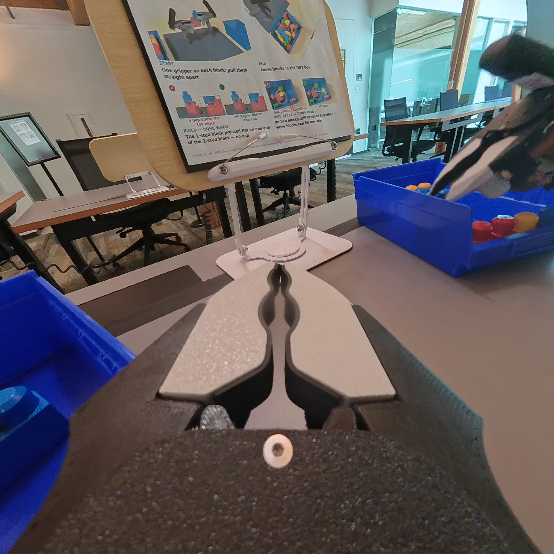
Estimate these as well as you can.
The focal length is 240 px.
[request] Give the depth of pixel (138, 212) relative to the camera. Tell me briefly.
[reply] The depth of pixel (138, 212) is 58.5in.
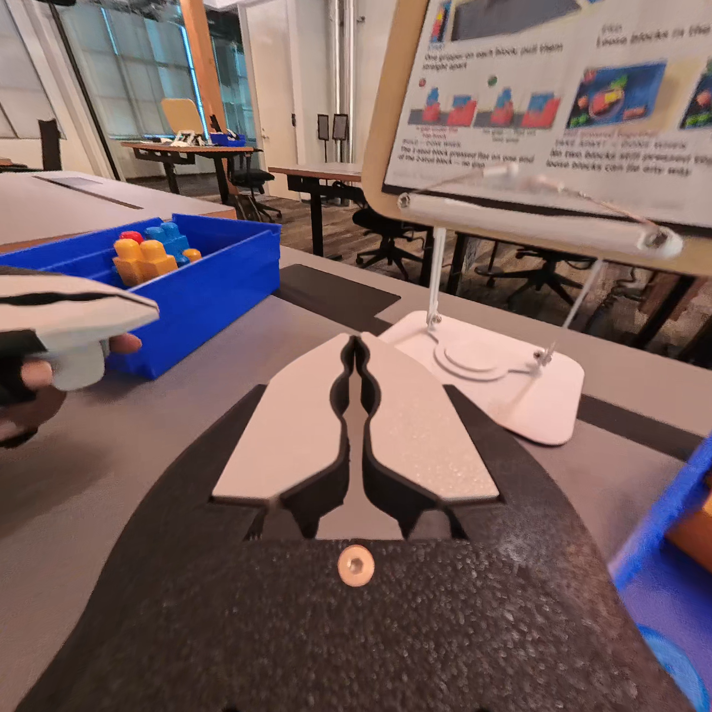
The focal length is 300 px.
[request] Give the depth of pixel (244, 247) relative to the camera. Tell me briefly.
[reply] The depth of pixel (244, 247) is 15.5in.
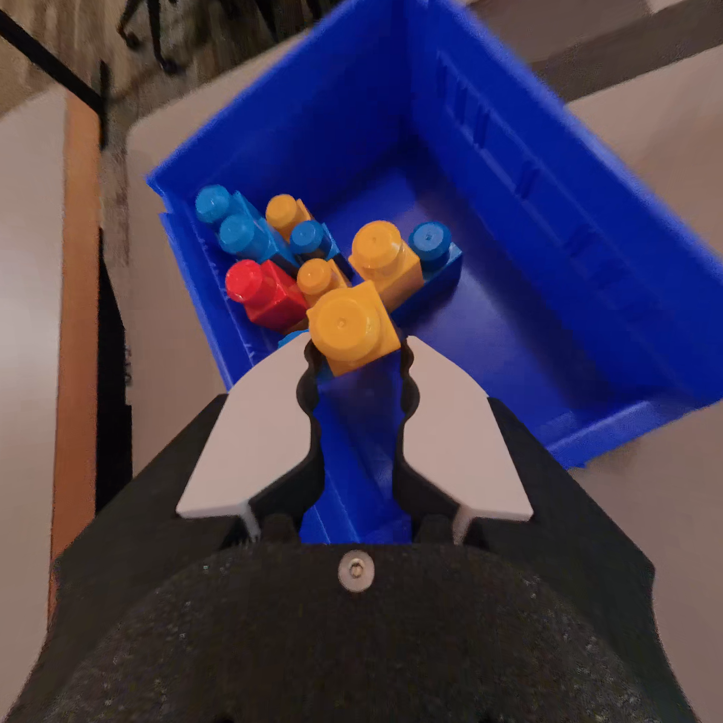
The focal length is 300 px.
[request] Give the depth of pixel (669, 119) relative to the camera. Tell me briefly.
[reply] The depth of pixel (669, 119) is 8.5in.
